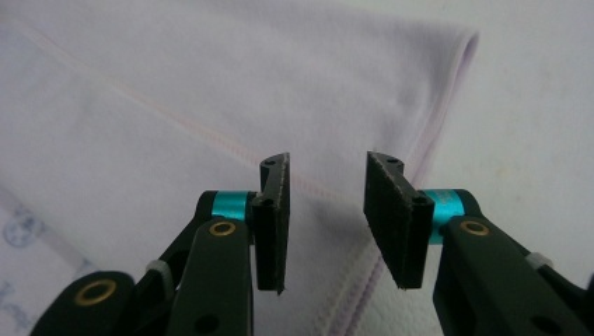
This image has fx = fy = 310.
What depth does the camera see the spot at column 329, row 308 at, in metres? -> From where the picture was taken, the spot at column 329, row 308 is about 0.117 m away.
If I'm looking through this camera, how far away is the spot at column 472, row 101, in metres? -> Measured from the camera, the spot at column 472, row 101 is 0.155 m away.
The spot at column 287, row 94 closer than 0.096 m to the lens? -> no
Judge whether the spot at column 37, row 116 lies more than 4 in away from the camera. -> yes
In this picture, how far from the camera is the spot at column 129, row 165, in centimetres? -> The spot at column 129, row 165 has a depth from the camera of 16.0 cm.
